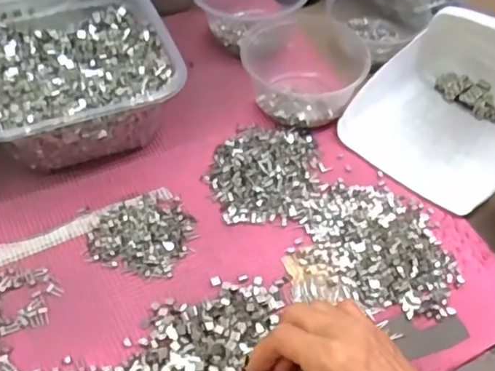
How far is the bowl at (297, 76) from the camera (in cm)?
54.5
